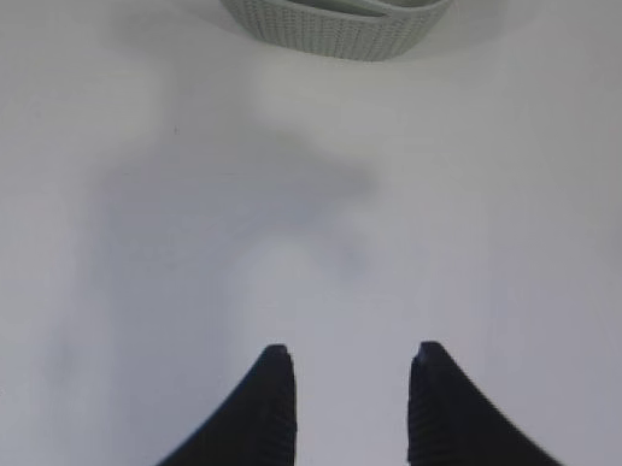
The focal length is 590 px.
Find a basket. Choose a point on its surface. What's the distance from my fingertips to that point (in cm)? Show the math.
Where the fingertips would meet: pixel (350, 362), depth ≈ 12.1 cm
Basket: pixel (368, 16), depth ≈ 32.4 cm
Ahead = object depth - fingertip depth = 32.4 - 12.1 = 20.3 cm
Right of the fingertips ≈ 0.8 cm
Down from the fingertips ≈ -14.7 cm
Straight-line distance = √(ahead² + right² + down²) = √(20.3² + 0.8² + (-14.7)²) = 25.1 cm
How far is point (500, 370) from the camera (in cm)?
37.7
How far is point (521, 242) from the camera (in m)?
0.391
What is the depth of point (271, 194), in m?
0.380
